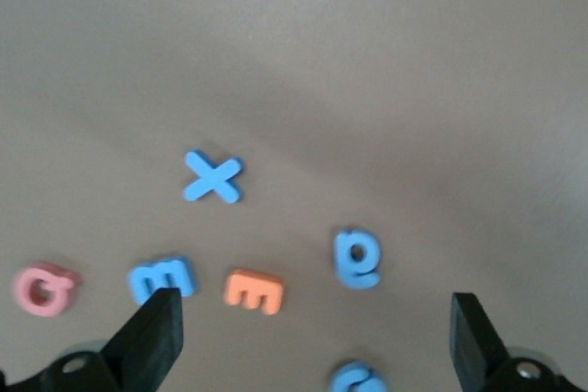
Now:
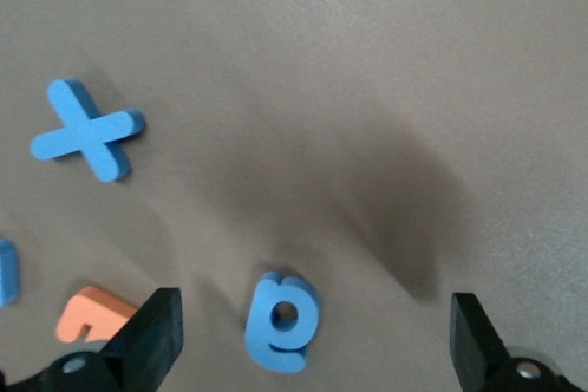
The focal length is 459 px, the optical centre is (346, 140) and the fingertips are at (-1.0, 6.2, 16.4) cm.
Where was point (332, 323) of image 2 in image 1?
[390, 249]
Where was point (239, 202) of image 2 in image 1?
[313, 195]
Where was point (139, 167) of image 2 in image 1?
[248, 189]
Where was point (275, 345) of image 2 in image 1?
[357, 271]
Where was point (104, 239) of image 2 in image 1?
[238, 238]
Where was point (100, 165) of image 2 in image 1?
[226, 194]
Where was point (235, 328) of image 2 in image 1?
[330, 270]
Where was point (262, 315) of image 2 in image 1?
[344, 256]
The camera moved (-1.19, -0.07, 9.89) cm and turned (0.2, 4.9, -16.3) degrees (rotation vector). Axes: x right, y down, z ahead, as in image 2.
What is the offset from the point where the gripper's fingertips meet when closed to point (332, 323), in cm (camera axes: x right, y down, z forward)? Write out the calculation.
In image 1: (390, 249)
Lens distortion: small
Without the rotation = (390, 249) rotated by (-0.2, -4.9, 16.3) degrees = (319, 253)
Parallax in y = 253 - 323 = -70 px
Pixels from centre = 253 - 140 = 113 px
Depth = (focal length · move down - pixels from centre · move ahead) / parallax = (459 · (-0.07) - 113 · 9.89) / (-70) = (-32.13 - 1117.57) / (-70) = -1149.7 / (-70) = 16.4 cm
Right of the camera = (x - centre x) · depth / focal length = (332 - 346) · 16.4 / 459 = -0.5 cm
Down from the camera = (y - centre y) · depth / focal length = (323 - 140) · 16.4 / 459 = 6.5 cm
Offset = (right, down, depth) - fingertips = (-0.5, 6.5, 16.4) - (-1.0, 6.2, 16.4) = (0.5, 0.3, 0.0) cm
Between the fingers? yes
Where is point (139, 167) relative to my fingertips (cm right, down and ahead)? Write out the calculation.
In image 1: (248, 189)
Lens distortion: small
Without the rotation = (248, 189) rotated by (-0.2, -4.9, 16.3) degrees = (196, 156)
Parallax in x = 196 - 139 = 57 px
Pixels from centre = 196 - 346 = -150 px
Depth = (focal length · move right - pixels from centre · move ahead) / parallax = (459 · (-1.19) - (-150) · 9.89) / 57 = (-546.21 - (-1483.5)) / 57 = 937.29 / 57 = 16.4 cm
Right of the camera = (x - centre x) · depth / focal length = (139 - 346) · 16.4 / 459 = -7.4 cm
Down from the camera = (y - centre y) · depth / focal length = (167 - 140) · 16.4 / 459 = 1.0 cm
Offset = (right, down, depth) - fingertips = (-7.4, 1.0, 16.4) - (-1.0, 6.2, 16.4) = (-6.4, -5.2, 0.0) cm
Between the fingers? no
